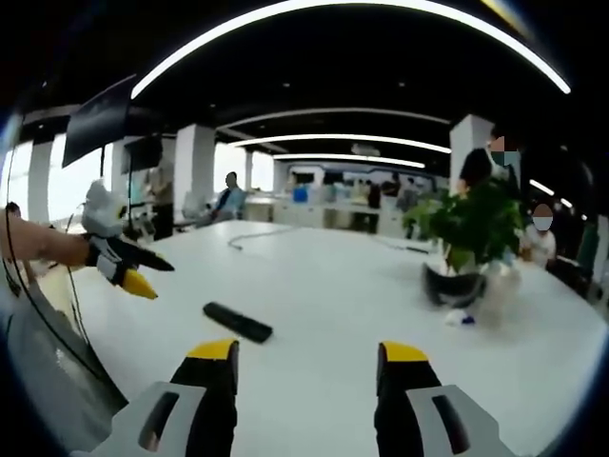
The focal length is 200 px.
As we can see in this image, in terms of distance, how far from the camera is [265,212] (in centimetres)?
340.0

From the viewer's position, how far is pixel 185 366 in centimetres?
7.0

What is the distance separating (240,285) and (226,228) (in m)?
0.686

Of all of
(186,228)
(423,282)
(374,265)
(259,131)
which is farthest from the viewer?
(259,131)

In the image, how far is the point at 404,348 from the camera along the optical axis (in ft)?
0.298

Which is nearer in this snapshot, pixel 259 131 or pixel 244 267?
pixel 244 267

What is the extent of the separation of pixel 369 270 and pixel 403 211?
258.0 cm

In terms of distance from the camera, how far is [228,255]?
0.662 metres

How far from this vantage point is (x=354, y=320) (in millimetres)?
359

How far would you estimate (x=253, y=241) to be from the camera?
33.73 inches

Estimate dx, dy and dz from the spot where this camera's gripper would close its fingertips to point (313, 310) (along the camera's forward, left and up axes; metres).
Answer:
(0.262, -0.005, -0.075)

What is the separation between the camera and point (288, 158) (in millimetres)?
4486

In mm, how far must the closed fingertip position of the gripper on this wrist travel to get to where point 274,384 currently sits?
160

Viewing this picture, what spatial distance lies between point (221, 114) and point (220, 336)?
384.5 centimetres

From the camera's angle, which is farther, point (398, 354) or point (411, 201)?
point (411, 201)

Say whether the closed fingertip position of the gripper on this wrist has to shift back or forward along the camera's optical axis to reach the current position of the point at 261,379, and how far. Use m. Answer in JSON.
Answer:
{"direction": "forward", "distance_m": 0.092}

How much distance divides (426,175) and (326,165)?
2.404m

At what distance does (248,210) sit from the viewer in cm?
337.1

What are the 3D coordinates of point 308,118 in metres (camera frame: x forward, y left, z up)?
(3.353, -0.063, 2.470)

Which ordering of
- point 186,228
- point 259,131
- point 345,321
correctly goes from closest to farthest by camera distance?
point 345,321 → point 186,228 → point 259,131

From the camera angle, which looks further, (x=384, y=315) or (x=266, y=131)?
(x=266, y=131)

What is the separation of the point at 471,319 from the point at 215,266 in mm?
699

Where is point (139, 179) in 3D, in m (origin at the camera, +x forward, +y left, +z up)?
(1.397, 1.629, 0.652)

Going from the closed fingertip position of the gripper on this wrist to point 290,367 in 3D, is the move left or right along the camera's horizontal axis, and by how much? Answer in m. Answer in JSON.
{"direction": "left", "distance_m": 0.032}

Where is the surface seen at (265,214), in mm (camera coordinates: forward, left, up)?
(3406, 699, 536)

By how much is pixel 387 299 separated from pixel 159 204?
2.542 metres

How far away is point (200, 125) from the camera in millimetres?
2958
